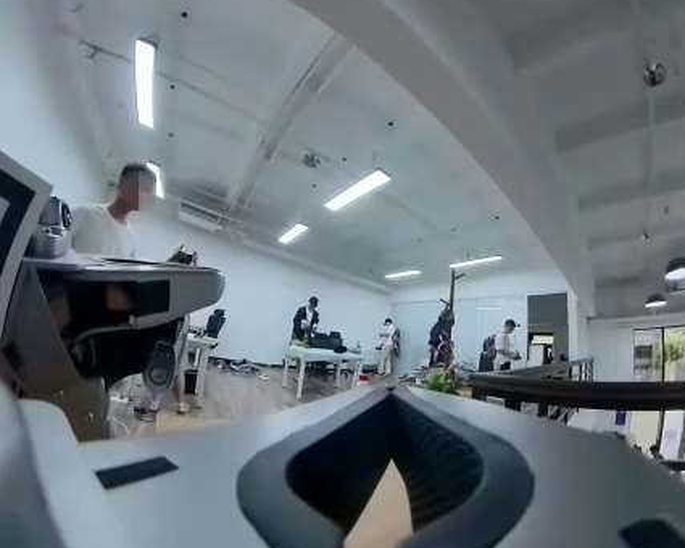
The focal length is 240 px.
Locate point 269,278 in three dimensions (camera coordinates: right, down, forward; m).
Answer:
(-1.686, 0.096, 5.708)

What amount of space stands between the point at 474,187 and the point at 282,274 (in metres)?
4.490

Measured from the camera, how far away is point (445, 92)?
30.79 inches

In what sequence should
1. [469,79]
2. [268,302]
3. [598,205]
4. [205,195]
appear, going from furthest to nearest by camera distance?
[268,302]
[205,195]
[598,205]
[469,79]

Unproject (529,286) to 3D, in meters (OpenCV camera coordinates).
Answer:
(3.708, 0.275, 4.002)

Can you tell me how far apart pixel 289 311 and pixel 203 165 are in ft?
11.670

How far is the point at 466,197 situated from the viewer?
3.392 m

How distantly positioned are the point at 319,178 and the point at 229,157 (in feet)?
4.688

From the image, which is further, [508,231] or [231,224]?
[231,224]

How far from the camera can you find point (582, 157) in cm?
192.0

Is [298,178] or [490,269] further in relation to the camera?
[490,269]

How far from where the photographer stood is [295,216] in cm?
516.6

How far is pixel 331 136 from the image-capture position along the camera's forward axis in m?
2.828

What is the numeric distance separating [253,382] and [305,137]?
153.93 inches

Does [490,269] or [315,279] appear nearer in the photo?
[490,269]

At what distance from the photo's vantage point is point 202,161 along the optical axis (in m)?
3.637

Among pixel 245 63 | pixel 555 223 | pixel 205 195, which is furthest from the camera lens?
pixel 205 195

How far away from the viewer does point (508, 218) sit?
358.8 cm

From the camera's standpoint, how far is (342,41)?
5.085ft

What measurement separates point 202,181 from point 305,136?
250.2 cm

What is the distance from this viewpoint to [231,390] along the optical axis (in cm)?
340.0

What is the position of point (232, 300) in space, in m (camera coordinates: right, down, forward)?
(-2.402, 0.581, 5.279)

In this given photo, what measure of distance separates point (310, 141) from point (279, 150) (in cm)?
53.2
